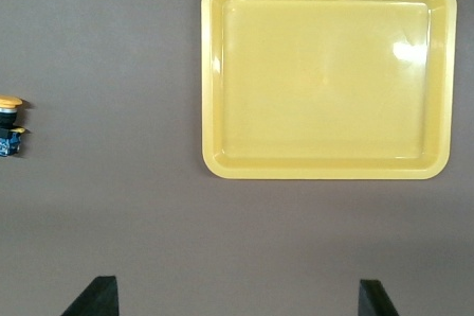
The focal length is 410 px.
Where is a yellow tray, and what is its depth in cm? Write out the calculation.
Position in the image: (326, 72)
Edges: (202, 77), (452, 77)
Size in the image = 452 - 202 = 250 px
Actual size ≈ 33.7 cm
Depth = focal length × actual size / size in the image = 410 × 33.7 / 250 = 55.3 cm
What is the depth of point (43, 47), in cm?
56.0
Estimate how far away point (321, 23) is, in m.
0.561
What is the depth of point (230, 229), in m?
0.590
